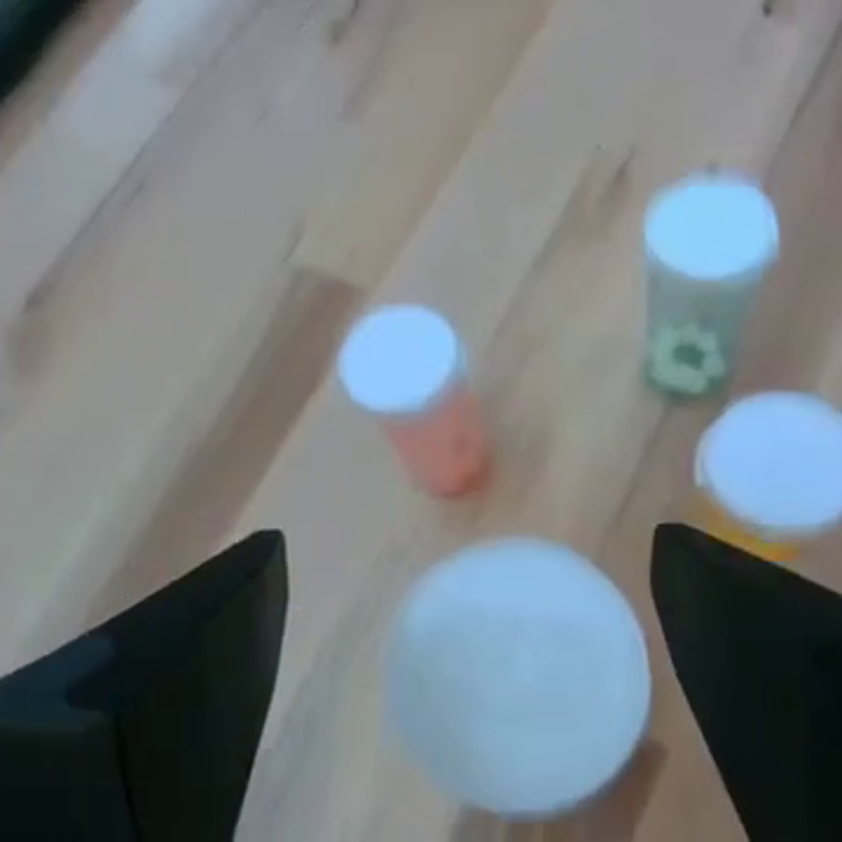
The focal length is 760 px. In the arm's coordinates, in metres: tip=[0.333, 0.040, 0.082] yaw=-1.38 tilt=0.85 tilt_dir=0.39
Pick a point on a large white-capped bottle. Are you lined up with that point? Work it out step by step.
Large white-capped bottle: pixel (518, 679)
Where the gripper would land if it went straight down: (488, 606)
Gap right in the picture ≈ 0.004 m
Gap up in the picture ≈ -0.012 m
Picture right, in the arm's axes = (cos(yaw), sin(yaw)) = (cos(-1.38), sin(-1.38)) = (0.190, -0.982)
Picture up, in the arm's axes = (-sin(yaw), cos(yaw)) = (0.982, 0.190)
Move = gap right * picture right + gap up * picture up = 0.004 * (0.190, -0.982) + (-0.012) * (0.982, 0.190) = (-0.011, -0.006) m
New position = tip + move = (0.333, 0.040) + (-0.011, -0.006) = (0.322, 0.034) m
Distance to move = sqrt((-0.011)^2 + (-0.006)^2) = 0.013 m
Lined up (within 0.02 m)? 0.013 < 0.02, so yes
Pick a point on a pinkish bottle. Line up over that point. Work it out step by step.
Pinkish bottle: pixel (408, 384)
Where the gripper would land if it went straight down: (488, 606)
Gap right in the picture ≈ -0.014 m
Gap up in the picture ≈ 0.049 m
Picture right, in the arm's axes = (cos(yaw), sin(yaw)) = (cos(-1.38), sin(-1.38)) = (0.190, -0.982)
Picture up, in the arm's axes = (-sin(yaw), cos(yaw)) = (0.982, 0.190)
Move = gap right * picture right + gap up * picture up = -0.014 * (0.190, -0.982) + 0.049 * (0.982, 0.190) = (0.045, 0.023) m
New position = tip + move = (0.333, 0.040) + (0.045, 0.023) = (0.378, 0.063) m
Distance to move = sqrt(0.045^2 + 0.023^2) = 0.051 m
Lined up already (within 0.02 m)? 0.051 >= 0.02, so no
